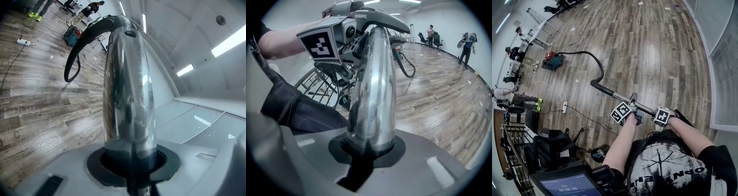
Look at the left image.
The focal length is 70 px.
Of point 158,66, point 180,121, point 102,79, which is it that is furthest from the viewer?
point 158,66

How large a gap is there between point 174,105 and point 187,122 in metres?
1.691

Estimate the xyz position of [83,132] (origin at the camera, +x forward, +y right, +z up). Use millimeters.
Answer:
(793, -540, -452)

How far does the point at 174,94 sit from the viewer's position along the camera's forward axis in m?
3.658

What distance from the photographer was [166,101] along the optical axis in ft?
12.473

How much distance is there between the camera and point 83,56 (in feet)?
5.681

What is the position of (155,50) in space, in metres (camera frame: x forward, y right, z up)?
(3.632, 1.989, 3.110)

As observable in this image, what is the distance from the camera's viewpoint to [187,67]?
1.735 meters

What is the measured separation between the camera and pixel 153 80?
401.0 cm

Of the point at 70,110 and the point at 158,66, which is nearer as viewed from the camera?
the point at 70,110

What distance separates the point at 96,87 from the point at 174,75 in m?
4.273

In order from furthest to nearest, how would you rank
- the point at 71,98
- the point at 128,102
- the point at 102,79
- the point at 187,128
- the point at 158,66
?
the point at 158,66 > the point at 102,79 > the point at 187,128 > the point at 71,98 > the point at 128,102

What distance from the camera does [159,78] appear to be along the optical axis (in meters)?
3.907

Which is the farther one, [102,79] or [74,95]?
[102,79]

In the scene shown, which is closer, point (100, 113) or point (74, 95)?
point (74, 95)

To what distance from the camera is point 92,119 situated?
105.0 centimetres

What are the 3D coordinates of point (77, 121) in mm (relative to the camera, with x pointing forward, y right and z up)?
(807, -620, -300)

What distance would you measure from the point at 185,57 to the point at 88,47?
14.343 ft

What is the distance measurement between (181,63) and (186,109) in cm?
282.8

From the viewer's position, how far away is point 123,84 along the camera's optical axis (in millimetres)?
66

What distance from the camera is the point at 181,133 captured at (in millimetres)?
1036

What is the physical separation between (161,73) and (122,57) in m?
4.746

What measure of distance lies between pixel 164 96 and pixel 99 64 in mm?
3913
